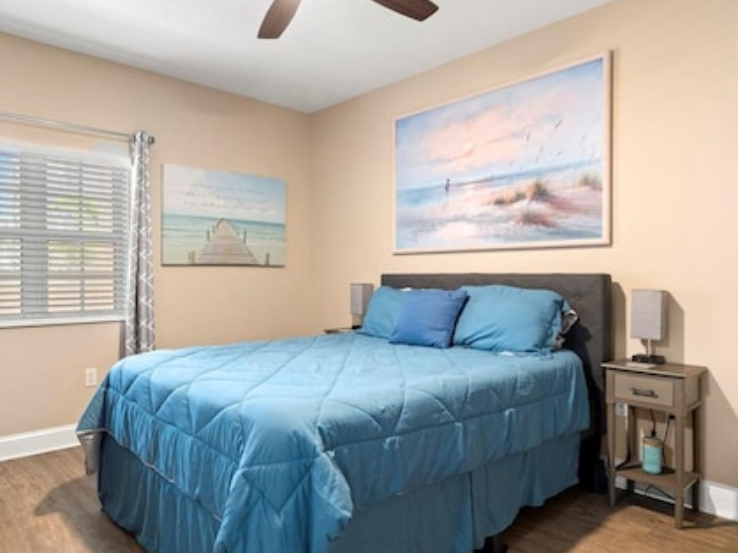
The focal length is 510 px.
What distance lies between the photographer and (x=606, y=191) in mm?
3085

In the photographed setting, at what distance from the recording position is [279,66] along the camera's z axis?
3.82 metres

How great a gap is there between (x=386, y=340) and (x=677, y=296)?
5.38ft

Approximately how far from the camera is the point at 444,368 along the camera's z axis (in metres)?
2.34

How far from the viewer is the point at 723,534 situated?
2488 mm

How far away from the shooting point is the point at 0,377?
3106 mm

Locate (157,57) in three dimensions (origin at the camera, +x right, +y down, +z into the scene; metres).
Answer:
(-1.53, -1.58, 3.60)

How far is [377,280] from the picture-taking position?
4.37 meters

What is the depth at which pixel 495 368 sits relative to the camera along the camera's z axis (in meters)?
2.36

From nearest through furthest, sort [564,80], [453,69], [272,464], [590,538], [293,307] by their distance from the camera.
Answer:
[272,464]
[590,538]
[564,80]
[453,69]
[293,307]

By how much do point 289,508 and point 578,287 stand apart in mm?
2269

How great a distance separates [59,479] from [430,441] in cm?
233

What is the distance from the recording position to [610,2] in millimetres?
3071

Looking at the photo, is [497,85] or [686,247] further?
[497,85]

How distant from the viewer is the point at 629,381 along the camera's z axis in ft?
8.82

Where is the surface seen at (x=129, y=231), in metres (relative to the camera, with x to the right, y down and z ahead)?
(-1.79, -0.33, 3.67)

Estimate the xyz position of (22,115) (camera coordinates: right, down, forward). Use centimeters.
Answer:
(-229, -106, 320)

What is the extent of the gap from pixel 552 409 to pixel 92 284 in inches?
123

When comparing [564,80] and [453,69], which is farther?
[453,69]

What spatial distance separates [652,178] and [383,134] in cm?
209

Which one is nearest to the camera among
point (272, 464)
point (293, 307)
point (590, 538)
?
point (272, 464)

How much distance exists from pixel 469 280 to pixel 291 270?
189 cm
